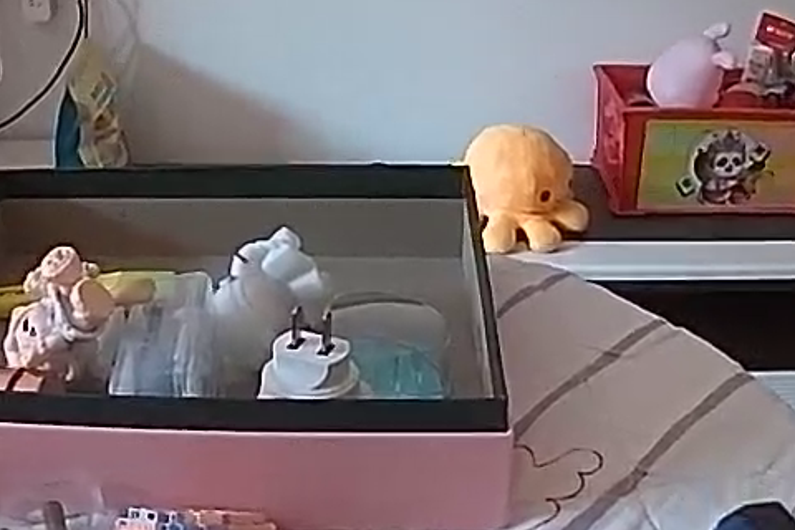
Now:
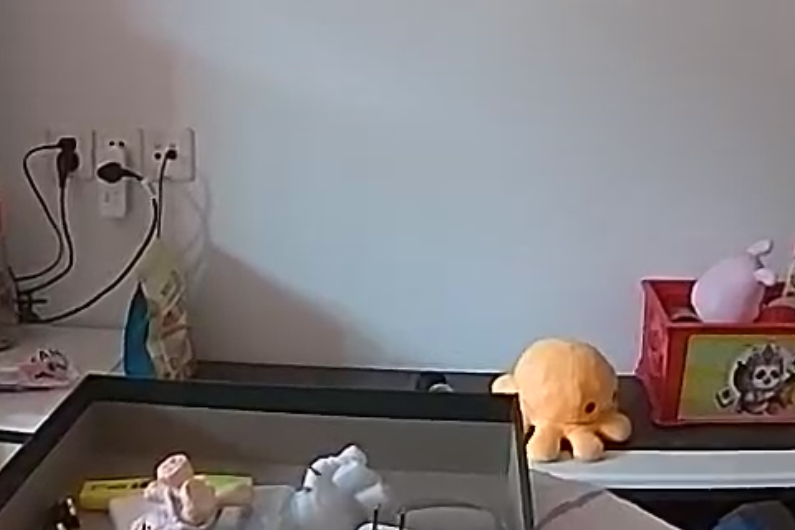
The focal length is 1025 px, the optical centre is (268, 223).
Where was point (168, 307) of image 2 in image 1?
[98, 110]
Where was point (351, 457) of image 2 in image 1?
[283, 241]
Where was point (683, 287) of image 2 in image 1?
[637, 71]
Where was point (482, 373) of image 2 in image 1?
[434, 164]
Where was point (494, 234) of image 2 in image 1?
[437, 19]
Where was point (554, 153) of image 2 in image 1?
out of view
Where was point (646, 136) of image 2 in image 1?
out of view
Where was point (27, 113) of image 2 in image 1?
out of view
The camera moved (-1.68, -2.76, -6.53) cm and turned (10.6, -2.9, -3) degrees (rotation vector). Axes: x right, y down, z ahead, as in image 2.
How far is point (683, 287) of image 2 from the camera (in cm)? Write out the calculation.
Match in image 1: (637, 71)
Lens distortion: too large to triangulate
Depth by eye: about 151.8 cm
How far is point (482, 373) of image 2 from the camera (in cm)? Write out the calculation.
Match in image 1: (434, 164)
Lens distortion: small
Corrected for the turn = (434, 164) rotated by (-10.6, 2.9, 3) degrees = (487, 365)
Disparity in y = 365 - 373 = -8 px, too small to triangulate
Depth by eye: about 161.2 cm
